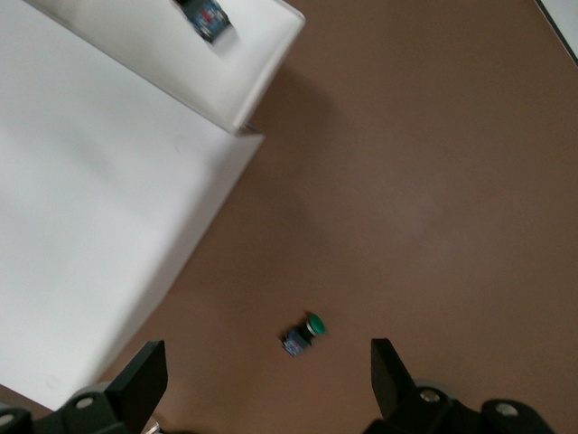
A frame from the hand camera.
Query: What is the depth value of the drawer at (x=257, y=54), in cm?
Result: Around 40.6 cm.
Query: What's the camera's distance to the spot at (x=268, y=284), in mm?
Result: Around 634 mm.
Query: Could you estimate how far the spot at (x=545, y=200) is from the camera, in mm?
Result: The camera is 580 mm from the spot at (x=545, y=200).
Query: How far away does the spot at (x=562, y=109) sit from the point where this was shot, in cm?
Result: Approximately 54.5 cm.
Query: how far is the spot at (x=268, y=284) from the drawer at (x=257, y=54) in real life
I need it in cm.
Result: Close to 38.5 cm.
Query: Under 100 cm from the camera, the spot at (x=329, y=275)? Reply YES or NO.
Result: YES
